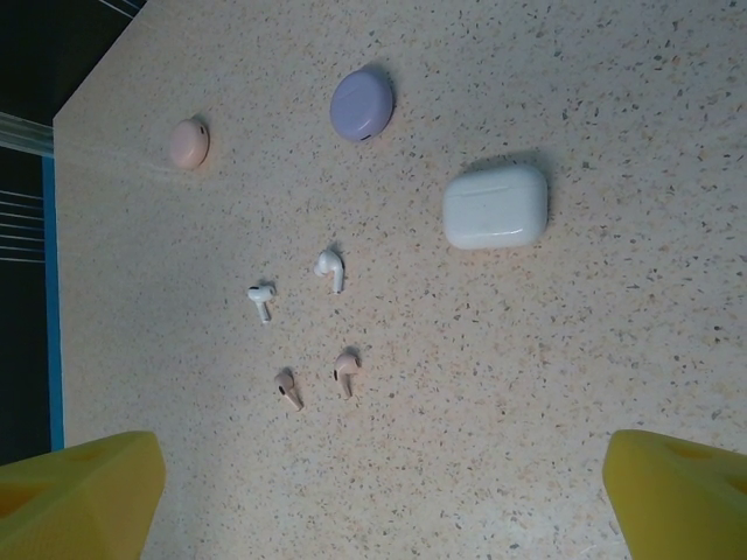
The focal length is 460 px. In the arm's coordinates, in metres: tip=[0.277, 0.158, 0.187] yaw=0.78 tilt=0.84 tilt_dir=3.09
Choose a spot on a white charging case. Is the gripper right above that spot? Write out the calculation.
White charging case: pixel (496, 207)
Going straight down, the gripper lands at: (588, 384)
Error right in the picture ≈ -0.034 m
Error up in the picture ≈ 0.095 m
Picture right, in the arm's axes = (cos(yaw), sin(yaw)) = (cos(0.78), sin(0.78)) = (0.711, 0.703)
Picture up, in the arm's axes = (-sin(yaw), cos(yaw)) = (-0.703, 0.711)
Move = error right × picture right + error up × picture up = -0.034 × (0.711, 0.703) + 0.095 × (-0.703, 0.711) = (-0.091, 0.044) m
Target = tip + move = (0.277, 0.158) + (-0.091, 0.044) = (0.186, 0.202) m
Length of the move = √((-0.091)² + 0.044²) = 0.101 m
Lined up (within 0.02 m)? 0.101 ≥ 0.02, so no
